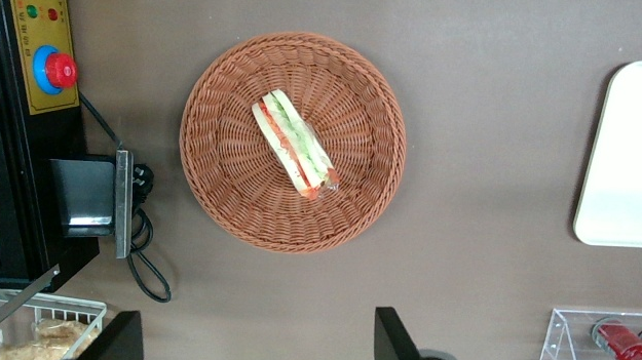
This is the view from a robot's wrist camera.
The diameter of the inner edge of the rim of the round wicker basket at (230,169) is 276 mm.
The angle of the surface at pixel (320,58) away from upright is 27 degrees.
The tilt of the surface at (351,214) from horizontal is 51 degrees.
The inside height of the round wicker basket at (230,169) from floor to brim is 44 mm.
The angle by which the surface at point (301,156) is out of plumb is 54 degrees.
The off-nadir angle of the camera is 17 degrees.
